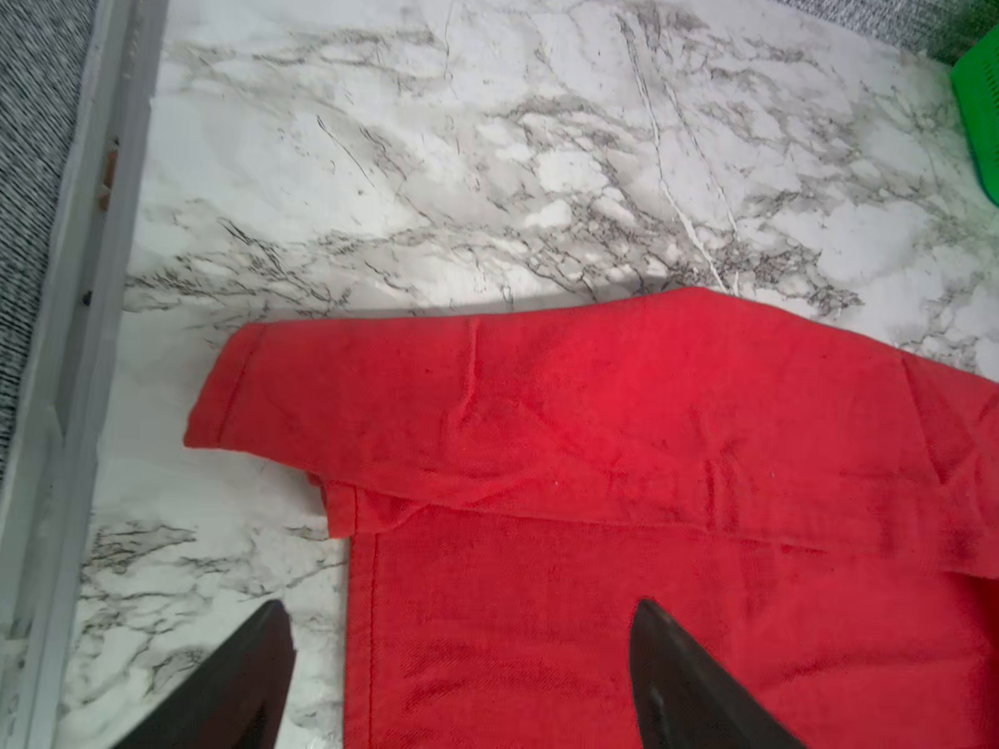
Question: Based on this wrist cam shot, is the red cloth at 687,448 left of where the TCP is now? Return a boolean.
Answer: False

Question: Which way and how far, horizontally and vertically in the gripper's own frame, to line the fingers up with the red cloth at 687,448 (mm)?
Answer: Aligning the claw with the red cloth at 687,448 in the gripper frame takes 148 mm to the right and 67 mm down.

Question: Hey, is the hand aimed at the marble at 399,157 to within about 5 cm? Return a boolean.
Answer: False

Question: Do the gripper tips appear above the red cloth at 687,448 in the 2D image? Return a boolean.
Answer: False.

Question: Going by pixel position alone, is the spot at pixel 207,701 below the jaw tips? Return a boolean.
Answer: True.

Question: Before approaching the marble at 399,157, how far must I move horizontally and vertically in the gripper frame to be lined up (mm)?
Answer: The sideways and vertical offset from the gripper's axis to the marble at 399,157 is 34 mm to the left and 87 mm up.

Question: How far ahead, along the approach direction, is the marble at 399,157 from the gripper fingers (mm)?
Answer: Only counting the approach direction, the marble at 399,157 is forward of the fingertip plane by 240 mm.

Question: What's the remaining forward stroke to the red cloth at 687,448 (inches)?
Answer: The approach depth from the fingertips to the red cloth at 687,448 is about 6.2 in.

